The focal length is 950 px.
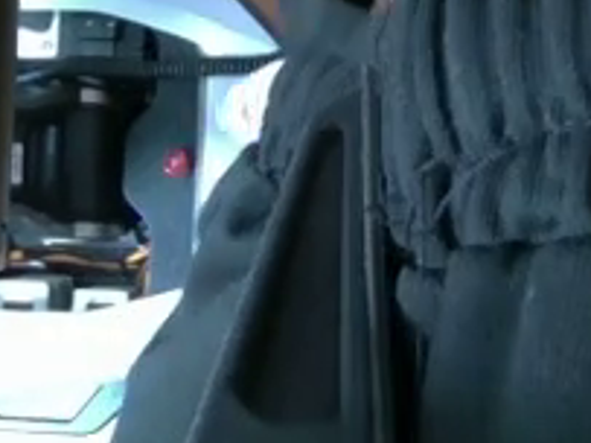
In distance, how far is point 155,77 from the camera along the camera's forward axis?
1.045 metres

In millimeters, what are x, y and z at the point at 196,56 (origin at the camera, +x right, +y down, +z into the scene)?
(-109, -182, 1039)

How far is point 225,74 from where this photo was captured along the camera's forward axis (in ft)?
3.390

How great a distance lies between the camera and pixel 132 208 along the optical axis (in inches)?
42.42

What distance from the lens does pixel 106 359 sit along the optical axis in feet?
3.529

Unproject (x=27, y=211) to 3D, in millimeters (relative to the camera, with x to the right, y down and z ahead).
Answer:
(-303, -12, 1083)

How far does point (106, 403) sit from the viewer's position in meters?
1.095

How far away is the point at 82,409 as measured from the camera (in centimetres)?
110.1

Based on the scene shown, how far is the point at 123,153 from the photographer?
3.509ft

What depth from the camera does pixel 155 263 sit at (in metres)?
1.058

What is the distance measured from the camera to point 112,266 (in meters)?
1.108

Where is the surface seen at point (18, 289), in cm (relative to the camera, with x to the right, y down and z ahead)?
(-31.7, 7.8, 110.4)
